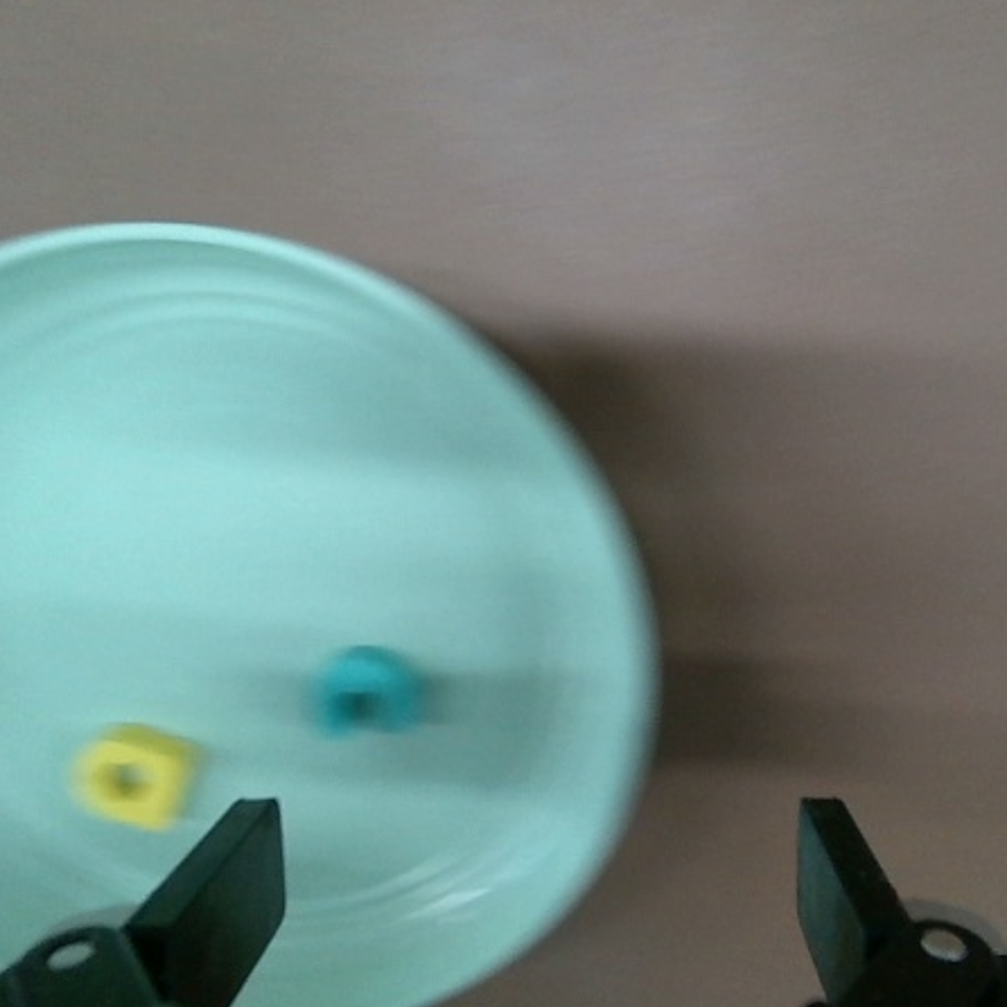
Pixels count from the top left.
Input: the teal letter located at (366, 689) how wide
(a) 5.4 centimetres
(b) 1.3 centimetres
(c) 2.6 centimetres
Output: (c)
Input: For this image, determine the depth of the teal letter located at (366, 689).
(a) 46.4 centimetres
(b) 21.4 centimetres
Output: (b)
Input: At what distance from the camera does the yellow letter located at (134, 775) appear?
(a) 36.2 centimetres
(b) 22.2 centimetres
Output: (b)
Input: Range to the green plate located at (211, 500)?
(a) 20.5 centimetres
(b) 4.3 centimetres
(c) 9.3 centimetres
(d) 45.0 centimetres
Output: (a)
